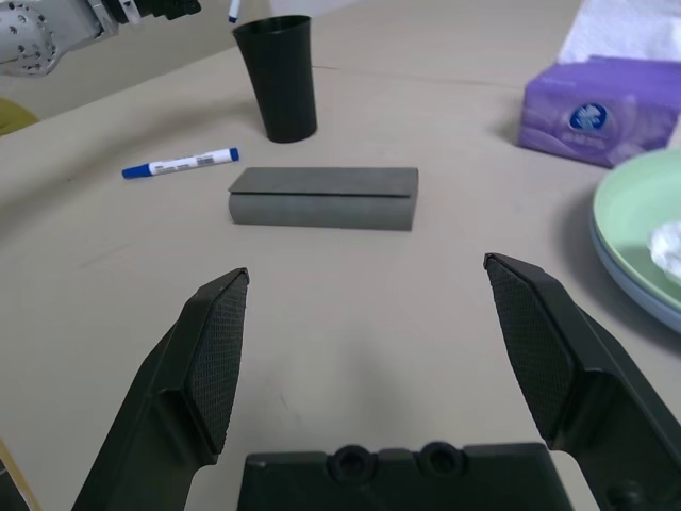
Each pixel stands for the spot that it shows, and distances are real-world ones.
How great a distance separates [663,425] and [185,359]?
0.281ft

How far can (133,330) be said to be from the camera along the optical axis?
273mm

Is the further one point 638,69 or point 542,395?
point 638,69

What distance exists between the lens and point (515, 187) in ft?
1.159

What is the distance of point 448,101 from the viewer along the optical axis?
20.01 inches

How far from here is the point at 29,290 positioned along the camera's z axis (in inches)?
12.79

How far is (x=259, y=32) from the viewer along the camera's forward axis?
0.450m

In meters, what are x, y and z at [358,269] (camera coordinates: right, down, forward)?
(0.016, 0.011, 0.296)

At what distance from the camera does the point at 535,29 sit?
708 mm

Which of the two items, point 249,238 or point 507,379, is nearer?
point 507,379

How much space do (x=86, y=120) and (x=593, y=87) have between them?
66.3 cm

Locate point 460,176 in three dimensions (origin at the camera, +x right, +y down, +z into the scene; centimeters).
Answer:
(11.2, -7.1, 37.7)

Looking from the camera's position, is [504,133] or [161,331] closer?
[161,331]

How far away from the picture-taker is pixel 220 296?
10.7 centimetres

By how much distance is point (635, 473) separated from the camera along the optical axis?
6.9 centimetres

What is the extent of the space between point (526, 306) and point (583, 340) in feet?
0.063

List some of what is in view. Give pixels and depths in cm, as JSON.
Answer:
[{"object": "pale blue plate", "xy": [628, 279], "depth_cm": 22.6}]

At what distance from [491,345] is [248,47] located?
36.2 centimetres
